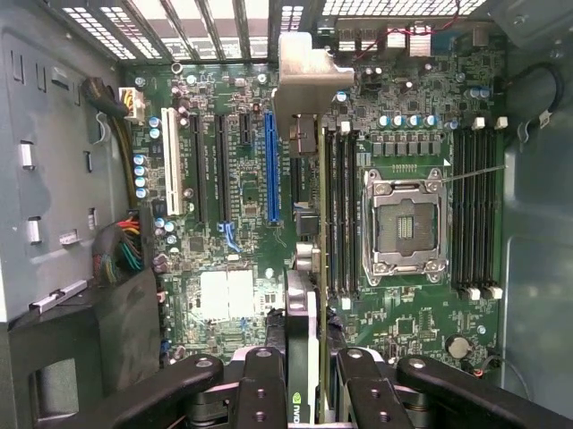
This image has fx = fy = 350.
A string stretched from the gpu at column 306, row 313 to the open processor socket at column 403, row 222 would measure 8.0 in.
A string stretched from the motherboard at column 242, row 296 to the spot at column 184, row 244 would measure 2.6 in.
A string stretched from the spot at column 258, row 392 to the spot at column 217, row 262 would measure 8.9 in.
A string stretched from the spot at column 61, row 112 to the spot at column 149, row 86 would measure 3.8 in.
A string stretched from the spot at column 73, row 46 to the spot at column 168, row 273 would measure 7.1 in.
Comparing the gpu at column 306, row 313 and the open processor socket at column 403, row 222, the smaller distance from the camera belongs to the gpu.
